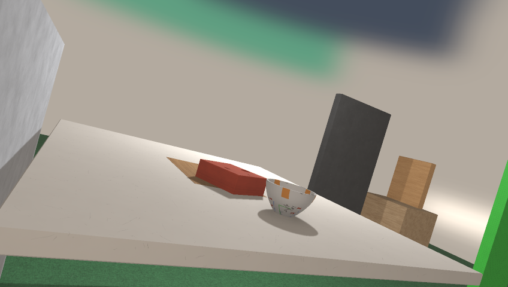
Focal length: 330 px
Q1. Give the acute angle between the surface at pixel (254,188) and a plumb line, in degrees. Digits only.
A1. 0

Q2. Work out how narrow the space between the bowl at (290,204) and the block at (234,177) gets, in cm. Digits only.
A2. 6.6

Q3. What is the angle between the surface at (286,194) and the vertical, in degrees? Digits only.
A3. 16

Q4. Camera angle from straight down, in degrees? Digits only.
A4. 88

